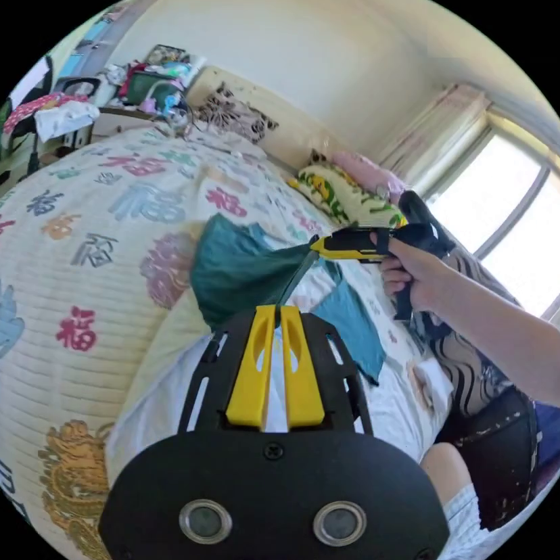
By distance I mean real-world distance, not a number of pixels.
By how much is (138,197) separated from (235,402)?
520 millimetres

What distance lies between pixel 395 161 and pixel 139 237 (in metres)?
2.633

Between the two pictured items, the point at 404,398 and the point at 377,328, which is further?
the point at 377,328

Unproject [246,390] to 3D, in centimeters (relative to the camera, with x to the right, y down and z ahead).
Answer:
(-1.3, 4.3, 6.6)

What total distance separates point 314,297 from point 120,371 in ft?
1.411

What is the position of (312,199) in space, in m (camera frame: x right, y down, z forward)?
(0.262, -0.655, 1.462)

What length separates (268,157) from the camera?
77.31 inches

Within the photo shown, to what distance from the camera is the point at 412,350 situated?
712 mm

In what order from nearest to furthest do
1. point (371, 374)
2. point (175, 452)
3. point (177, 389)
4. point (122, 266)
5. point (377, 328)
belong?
point (175, 452)
point (177, 389)
point (122, 266)
point (371, 374)
point (377, 328)

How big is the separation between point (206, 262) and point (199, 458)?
312 mm

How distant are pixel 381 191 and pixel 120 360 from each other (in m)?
1.707

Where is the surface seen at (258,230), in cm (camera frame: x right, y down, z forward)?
(-6.1, -14.3, 54.6)

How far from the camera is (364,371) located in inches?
14.97

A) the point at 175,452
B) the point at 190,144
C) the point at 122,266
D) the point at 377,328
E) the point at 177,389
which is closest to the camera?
the point at 175,452

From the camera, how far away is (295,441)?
0.141 ft

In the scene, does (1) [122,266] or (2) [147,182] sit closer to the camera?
(1) [122,266]

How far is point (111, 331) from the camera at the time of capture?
17.8 centimetres

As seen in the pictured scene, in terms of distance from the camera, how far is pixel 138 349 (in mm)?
188

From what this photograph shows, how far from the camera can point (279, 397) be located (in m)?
0.246

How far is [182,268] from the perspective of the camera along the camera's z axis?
1.027 feet

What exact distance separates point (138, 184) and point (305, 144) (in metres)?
2.197

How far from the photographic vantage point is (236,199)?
2.166 feet

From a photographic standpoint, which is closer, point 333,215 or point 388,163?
point 333,215
